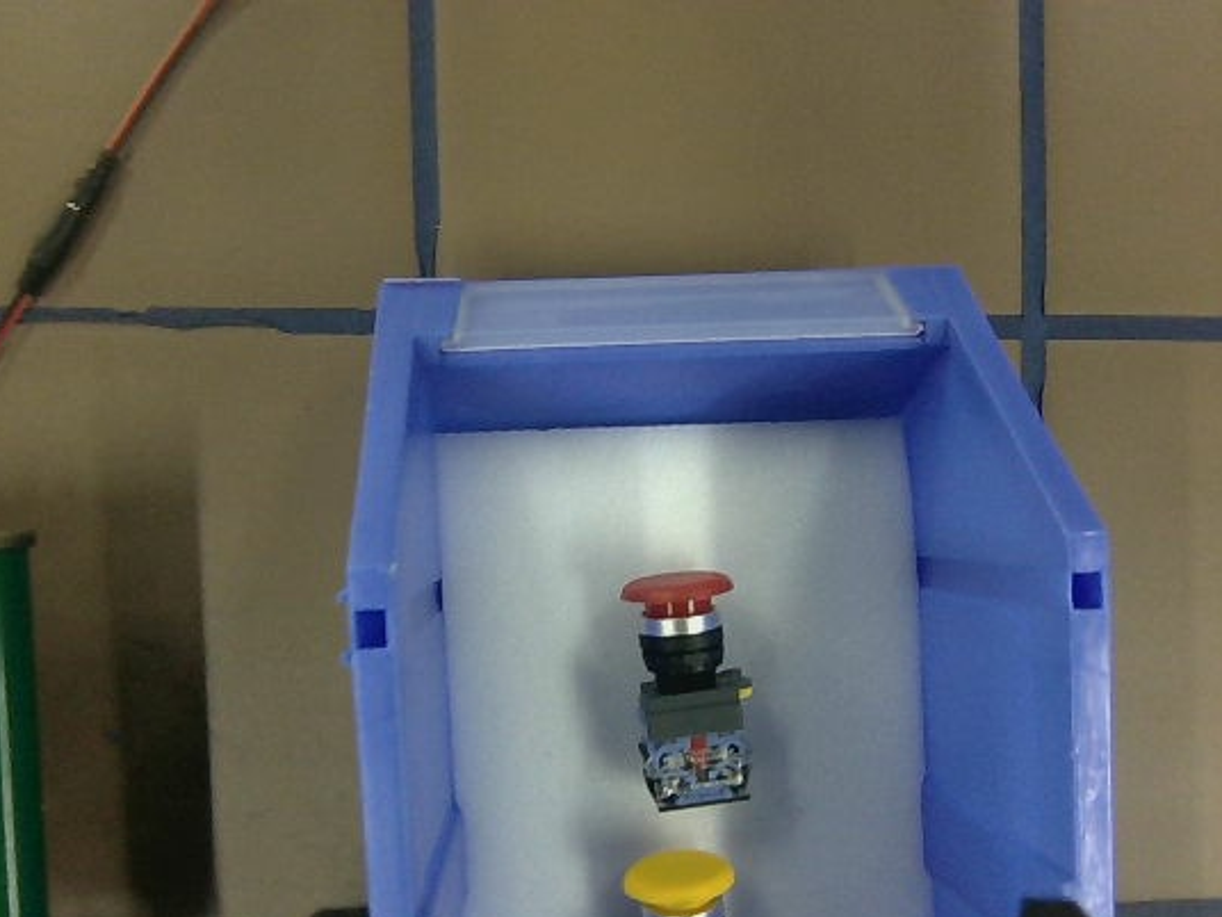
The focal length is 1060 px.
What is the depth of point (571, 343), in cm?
34.6
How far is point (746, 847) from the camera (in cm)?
39.5
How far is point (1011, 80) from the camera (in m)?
0.420
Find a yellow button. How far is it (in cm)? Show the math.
Pixel: (680, 883)
Opposite edges: (623, 883), (732, 883)
Span in the image = 732 - 623 = 109 px
Physical span ≈ 3.8 cm
Depth = focal length × physical span / span in the image = 1060 × 3.8 / 109 = 37.0 cm
